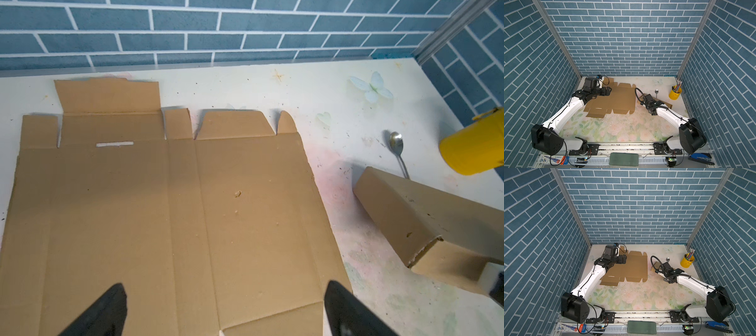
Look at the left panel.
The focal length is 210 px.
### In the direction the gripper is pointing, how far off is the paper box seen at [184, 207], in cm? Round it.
21 centimetres

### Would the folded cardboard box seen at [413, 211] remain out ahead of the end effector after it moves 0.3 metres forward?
no

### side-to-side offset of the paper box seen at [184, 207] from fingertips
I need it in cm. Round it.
left 6 centimetres

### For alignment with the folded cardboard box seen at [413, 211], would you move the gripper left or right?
right

